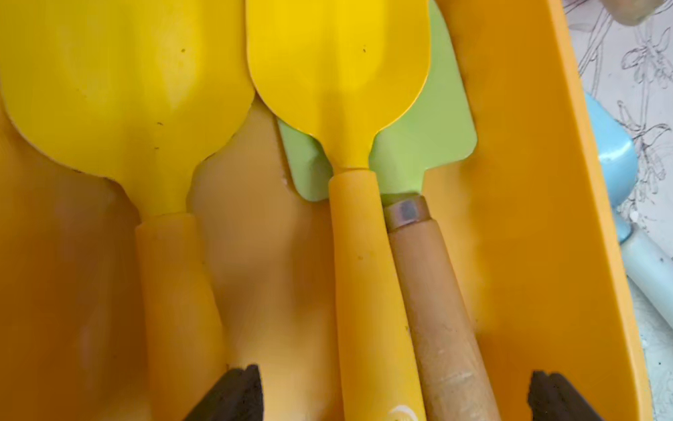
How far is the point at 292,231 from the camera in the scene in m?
0.162

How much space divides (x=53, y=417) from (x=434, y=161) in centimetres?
13.2

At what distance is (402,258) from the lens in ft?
0.499

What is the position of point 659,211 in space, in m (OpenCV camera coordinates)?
(0.162, 0.001, 0.208)

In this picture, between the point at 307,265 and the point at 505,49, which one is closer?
the point at 505,49

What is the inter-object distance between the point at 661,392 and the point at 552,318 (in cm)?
11.3

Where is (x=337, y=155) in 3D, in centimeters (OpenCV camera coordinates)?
(0.1, -1.8, 15.6)

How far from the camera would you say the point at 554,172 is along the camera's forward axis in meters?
0.132

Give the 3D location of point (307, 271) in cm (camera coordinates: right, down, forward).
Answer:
(-0.9, 1.8, 16.3)

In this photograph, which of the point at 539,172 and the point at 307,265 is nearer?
the point at 539,172

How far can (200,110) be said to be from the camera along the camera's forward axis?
15.1cm

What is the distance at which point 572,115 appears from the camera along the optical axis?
0.121 metres

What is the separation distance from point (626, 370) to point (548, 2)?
0.329 ft

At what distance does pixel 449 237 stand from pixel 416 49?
6.9 centimetres

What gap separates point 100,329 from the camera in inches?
5.85

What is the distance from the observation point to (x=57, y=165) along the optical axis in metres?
0.145

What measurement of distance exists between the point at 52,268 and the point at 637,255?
0.215 metres

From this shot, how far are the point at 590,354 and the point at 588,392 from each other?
11mm

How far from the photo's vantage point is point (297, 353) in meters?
0.162

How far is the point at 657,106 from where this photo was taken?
0.211 metres
